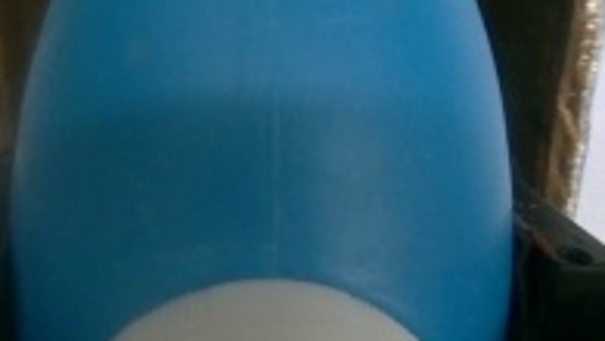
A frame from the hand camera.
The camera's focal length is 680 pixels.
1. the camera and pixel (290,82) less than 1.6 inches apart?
no
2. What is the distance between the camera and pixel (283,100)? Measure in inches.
around 2.8 inches
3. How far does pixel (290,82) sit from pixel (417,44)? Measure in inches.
around 0.6 inches
